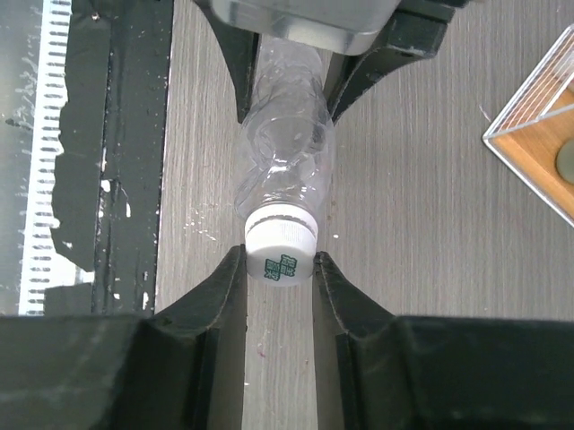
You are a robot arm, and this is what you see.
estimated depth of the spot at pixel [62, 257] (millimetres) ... 349
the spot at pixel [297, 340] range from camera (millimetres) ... 381
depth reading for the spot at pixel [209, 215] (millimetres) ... 373
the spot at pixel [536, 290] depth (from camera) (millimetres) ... 424
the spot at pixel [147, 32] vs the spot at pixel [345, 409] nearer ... spot at pixel [345, 409]
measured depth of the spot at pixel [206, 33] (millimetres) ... 380
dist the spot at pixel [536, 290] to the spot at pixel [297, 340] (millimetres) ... 300
